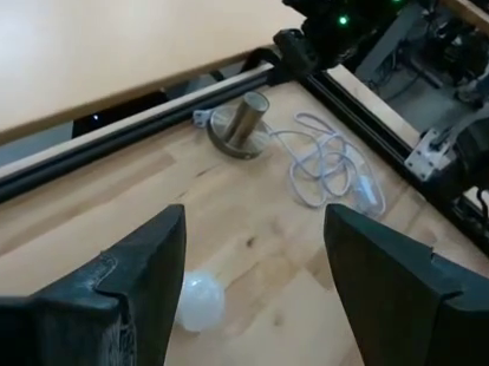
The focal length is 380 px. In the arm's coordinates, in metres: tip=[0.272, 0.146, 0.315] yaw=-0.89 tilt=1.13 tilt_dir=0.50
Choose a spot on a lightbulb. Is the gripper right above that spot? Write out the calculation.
Lightbulb: at (197, 300)
Spot straight below the gripper: below the picture
Gap right in the picture ≈ 0.063 m
Gap up in the picture ≈ 0.093 m
Picture right, in the arm's axes = (cos(yaw), sin(yaw)) = (cos(-0.89), sin(-0.89)) = (0.629, -0.777)
Picture up, in the arm's axes = (-sin(yaw), cos(yaw)) = (0.777, 0.629)
Move = gap right × picture right + gap up × picture up = 0.063 × (0.629, -0.777) + 0.093 × (0.777, 0.629) = (0.112, 0.010) m
New position = tip + move = (0.272, 0.146) + (0.112, 0.010) = (0.384, 0.156) m
Distance to move = √(0.112² + 0.010²) = 0.112 m
Lined up (within 0.02 m)? 0.112 ≥ 0.02, so no
